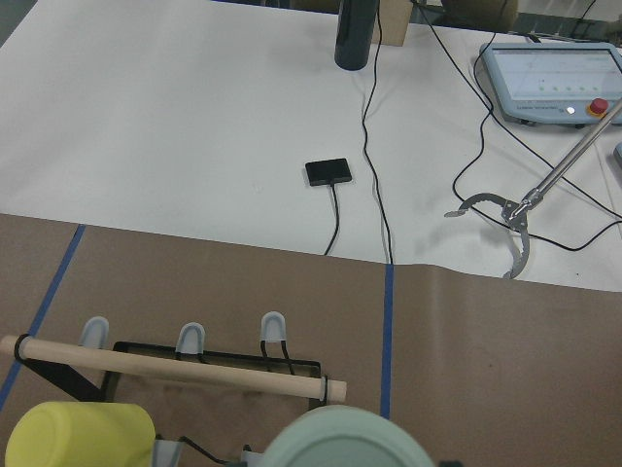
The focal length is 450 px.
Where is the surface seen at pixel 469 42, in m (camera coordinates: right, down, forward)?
(0.354, -0.430, 1.004)

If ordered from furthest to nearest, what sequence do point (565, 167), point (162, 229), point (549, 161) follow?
1. point (549, 161)
2. point (565, 167)
3. point (162, 229)

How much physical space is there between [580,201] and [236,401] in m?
0.67

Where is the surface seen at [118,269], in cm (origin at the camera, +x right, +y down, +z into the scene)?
(-23.8, 4.1, 55.7)

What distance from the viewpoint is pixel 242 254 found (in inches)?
22.64

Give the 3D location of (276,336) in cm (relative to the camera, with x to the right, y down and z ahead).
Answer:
(-2.7, 7.9, 35.6)

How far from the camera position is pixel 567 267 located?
2.341 ft

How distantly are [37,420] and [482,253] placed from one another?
62.4 centimetres

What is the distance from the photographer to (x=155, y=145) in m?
0.80

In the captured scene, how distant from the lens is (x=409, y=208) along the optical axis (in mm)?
758

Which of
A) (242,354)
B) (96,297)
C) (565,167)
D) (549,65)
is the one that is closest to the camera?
(242,354)

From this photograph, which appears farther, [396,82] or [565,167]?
[396,82]

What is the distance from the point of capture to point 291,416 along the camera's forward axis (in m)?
0.47

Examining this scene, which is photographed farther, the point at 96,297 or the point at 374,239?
the point at 374,239

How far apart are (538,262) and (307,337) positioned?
42.0cm

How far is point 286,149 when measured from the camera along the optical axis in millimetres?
813

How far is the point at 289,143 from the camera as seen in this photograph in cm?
82.1

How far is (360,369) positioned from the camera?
1.660 feet

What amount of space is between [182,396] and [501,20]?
109.9cm

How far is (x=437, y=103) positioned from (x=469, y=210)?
0.848 feet

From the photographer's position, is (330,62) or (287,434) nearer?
(287,434)

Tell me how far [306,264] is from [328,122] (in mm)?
380

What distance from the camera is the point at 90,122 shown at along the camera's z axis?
82.3 cm
